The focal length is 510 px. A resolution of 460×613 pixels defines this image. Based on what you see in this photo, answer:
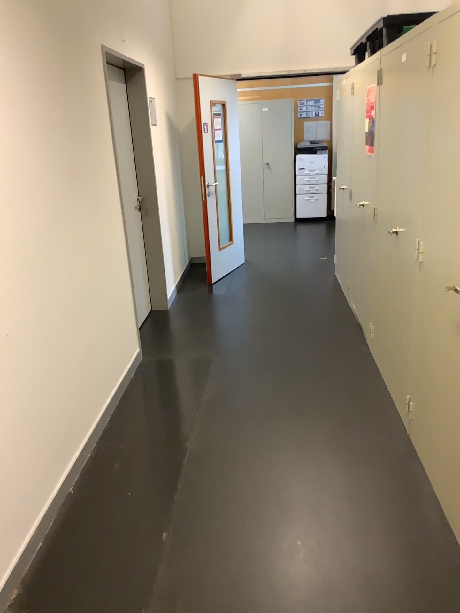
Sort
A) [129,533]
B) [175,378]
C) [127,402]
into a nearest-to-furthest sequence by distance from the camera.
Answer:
[129,533]
[127,402]
[175,378]

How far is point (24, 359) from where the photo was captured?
1943 mm

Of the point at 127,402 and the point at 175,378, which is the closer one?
the point at 127,402

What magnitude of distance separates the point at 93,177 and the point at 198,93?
96.4 inches

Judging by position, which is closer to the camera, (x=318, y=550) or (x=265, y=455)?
(x=318, y=550)

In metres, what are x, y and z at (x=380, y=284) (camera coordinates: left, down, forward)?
(-0.92, -0.09, 3.08)

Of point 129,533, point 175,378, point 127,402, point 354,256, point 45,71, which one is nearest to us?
point 129,533

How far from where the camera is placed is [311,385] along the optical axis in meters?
3.12

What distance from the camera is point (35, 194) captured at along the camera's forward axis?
2.05m

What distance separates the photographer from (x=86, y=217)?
2.68 meters

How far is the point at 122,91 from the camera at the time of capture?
3.92 metres

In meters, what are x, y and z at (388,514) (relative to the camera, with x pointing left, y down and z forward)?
(-0.64, 0.87, 2.06)

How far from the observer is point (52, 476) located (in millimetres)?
2203

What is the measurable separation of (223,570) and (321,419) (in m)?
1.10

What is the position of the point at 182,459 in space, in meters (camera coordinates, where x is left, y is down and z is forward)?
(0.23, 0.78, 2.49)

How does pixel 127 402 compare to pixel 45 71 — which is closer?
pixel 45 71

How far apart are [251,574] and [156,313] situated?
2.89 metres

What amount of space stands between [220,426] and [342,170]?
268 centimetres

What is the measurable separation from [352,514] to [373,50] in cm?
294

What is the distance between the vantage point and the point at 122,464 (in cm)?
247

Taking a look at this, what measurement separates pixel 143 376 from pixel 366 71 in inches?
97.3

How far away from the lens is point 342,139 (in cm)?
434

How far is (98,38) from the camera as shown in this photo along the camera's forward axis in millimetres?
2895
